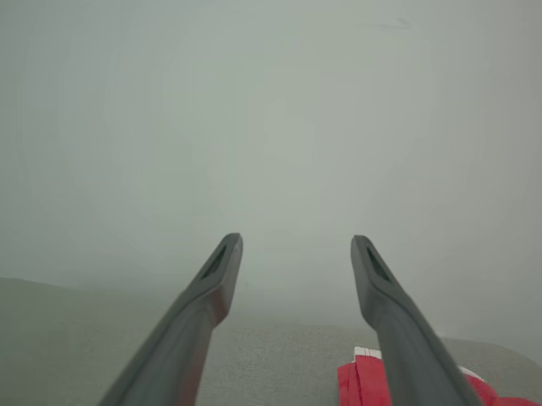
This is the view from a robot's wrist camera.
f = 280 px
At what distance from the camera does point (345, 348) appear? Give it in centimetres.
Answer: About 35.9 cm.
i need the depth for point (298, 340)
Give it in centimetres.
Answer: About 37.7 cm.
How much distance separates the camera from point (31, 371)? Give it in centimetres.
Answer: About 33.6 cm.
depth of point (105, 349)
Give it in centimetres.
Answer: About 36.3 cm.
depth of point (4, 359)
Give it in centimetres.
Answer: About 35.8 cm.
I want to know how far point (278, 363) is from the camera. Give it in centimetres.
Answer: About 34.1 cm.
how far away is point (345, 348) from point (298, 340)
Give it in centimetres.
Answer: About 6.4 cm.
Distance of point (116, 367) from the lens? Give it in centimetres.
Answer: About 33.3 cm.
